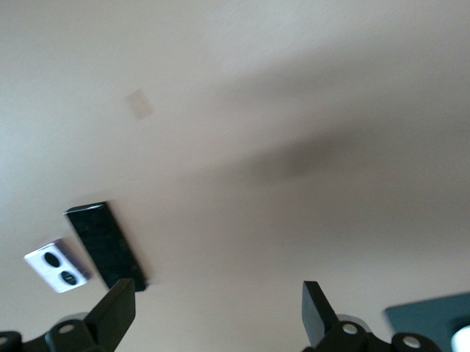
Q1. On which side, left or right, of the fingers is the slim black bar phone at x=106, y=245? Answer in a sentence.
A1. Horizontally, the slim black bar phone at x=106, y=245 is offset from the gripper to the left.

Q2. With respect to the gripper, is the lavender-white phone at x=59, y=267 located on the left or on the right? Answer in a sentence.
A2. Aligning the TCP with the lavender-white phone at x=59, y=267 requires a shift to the left.

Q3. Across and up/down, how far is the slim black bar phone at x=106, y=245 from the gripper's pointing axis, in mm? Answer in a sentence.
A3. Aligning the claw with the slim black bar phone at x=106, y=245 in the end effector's frame takes 186 millimetres left and 59 millimetres down.

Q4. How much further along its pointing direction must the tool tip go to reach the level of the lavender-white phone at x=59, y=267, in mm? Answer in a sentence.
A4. In the pointing direction, the distance still to close between the jaws and the lavender-white phone at x=59, y=267 is 284 millimetres.

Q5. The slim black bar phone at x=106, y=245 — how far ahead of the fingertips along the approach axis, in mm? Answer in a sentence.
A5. Along the tool axis, the slim black bar phone at x=106, y=245 sits beyond the tool tip by 253 millimetres.

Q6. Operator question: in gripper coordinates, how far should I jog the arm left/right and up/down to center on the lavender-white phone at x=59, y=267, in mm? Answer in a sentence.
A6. The alignment correction needed for the lavender-white phone at x=59, y=267 in the end effector's frame is 279 millimetres left and 106 millimetres down.

